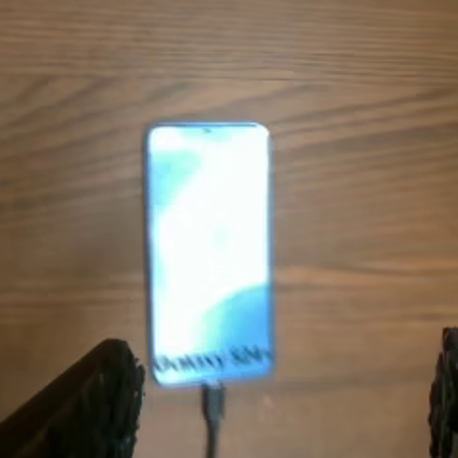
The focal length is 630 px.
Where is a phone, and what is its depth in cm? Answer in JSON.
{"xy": [206, 158], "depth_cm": 38.7}
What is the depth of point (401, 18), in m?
0.443
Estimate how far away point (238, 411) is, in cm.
39.0
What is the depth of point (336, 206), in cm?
41.8
